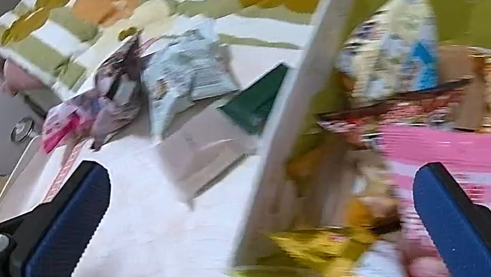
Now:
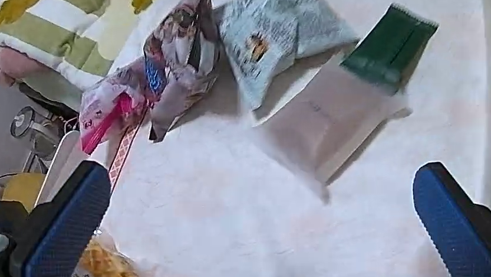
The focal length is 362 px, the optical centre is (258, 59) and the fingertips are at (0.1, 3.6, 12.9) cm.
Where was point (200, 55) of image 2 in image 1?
[117, 91]
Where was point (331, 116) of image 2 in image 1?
[197, 146]
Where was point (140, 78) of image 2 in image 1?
[91, 102]
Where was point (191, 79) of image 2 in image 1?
[112, 108]
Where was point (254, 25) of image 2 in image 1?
[161, 72]
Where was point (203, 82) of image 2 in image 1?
[124, 111]
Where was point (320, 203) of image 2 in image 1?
[187, 210]
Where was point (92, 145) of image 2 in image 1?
[50, 148]
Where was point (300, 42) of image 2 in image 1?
[195, 88]
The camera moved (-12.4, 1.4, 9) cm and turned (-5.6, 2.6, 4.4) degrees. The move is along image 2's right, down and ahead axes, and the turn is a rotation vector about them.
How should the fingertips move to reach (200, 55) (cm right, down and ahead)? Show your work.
Same point in image 1: (117, 91)
Lens distortion: too large to triangulate
Estimated depth ≈ 28.9 cm
Right of the camera = (x - centre x) * depth / focal length = (200 - 258) * 28.9 / 362 = -4.6 cm
Down from the camera = (y - centre y) * depth / focal length = (55 - 59) * 28.9 / 362 = -0.3 cm
From the fingertips = (right, down, depth) - fingertips = (-4.6, -0.3, 28.9) - (0.1, 3.6, 12.9) = (-4.7, -3.9, 16.0) cm
Between the fingers? no
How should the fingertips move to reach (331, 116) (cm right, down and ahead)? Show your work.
Same point in image 1: (197, 146)
Lens distortion: small
Corrected for the turn = (197, 146) rotated by (5.6, -2.6, -4.4) degrees = (187, 115)
Shift in x = 187 - 331 = -144 px
Pixels from centre = 187 - 258 = -71 px
Depth = (focal length * move right - pixels from centre * move ahead) / shift = (362 * (-12.4) - (-71) * 9) / (-144) = (-4488.8 - (-639)) / (-144) = -3849.8 / (-144) = 26.7 cm
Right of the camera = (x - centre x) * depth / focal length = (331 - 258) * 26.7 / 362 = 5.4 cm
Down from the camera = (y - centre y) * depth / focal length = (116 - 59) * 26.7 / 362 = 4.2 cm
From the fingertips = (right, down, depth) - fingertips = (5.4, 4.2, 26.7) - (0.1, 3.6, 12.9) = (5.3, 0.6, 13.8) cm
Between the fingers? no
